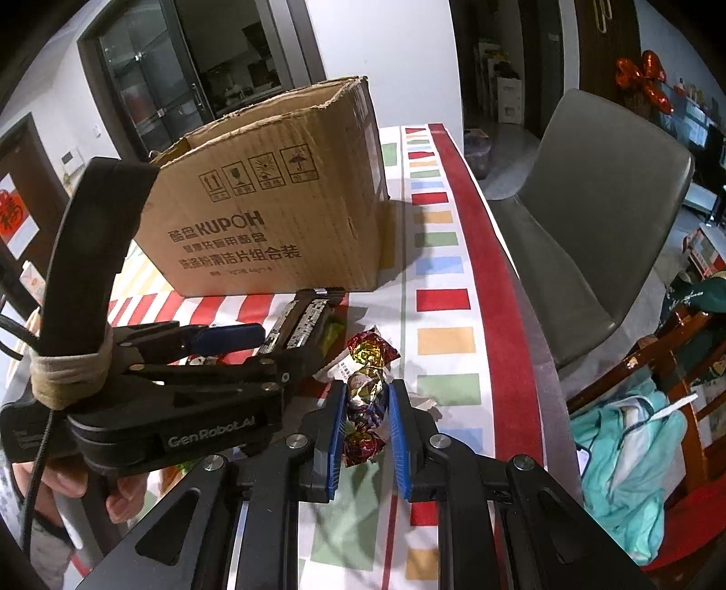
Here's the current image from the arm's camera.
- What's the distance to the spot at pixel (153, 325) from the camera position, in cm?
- 15.0cm
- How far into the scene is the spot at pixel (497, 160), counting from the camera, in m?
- 1.812m
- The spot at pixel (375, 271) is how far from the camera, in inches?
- 8.6in
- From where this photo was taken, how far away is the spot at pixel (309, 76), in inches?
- 37.9in
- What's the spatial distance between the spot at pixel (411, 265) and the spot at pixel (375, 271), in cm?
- 3.9cm
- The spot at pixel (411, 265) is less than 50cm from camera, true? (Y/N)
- Y
